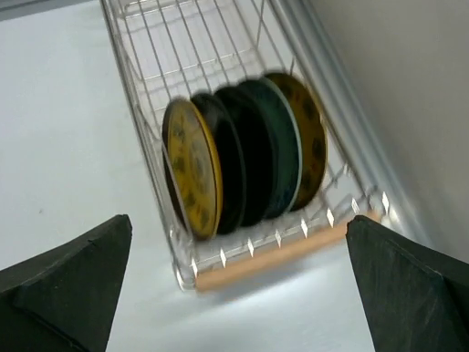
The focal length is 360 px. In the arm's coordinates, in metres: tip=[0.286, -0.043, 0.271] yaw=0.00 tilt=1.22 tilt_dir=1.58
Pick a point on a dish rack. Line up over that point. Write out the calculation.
Dish rack: at (276, 253)
Where the gripper would land: (241, 256)
Offset right in the picture ≈ 0.023 m
Offset up in the picture ≈ 0.002 m
Picture right, in the arm's axes = (cos(yaw), sin(yaw)) = (cos(0.00), sin(0.00)) = (1.000, 0.000)
Picture up, in the arm's axes = (-sin(yaw), cos(yaw)) = (0.000, 1.000)
Move = offset right · picture right + offset up · picture up = 0.023 · (1.000, 0.000) + 0.002 · (0.000, 1.000) = (0.023, 0.002) m
Target = tip + move = (0.286, -0.043) + (0.023, 0.002) = (0.309, -0.041) m
Distance to move = √(0.023² + 0.002²) = 0.023 m
Lined up before the move (within 0.02 m)? 0.023 ≥ 0.02, so no
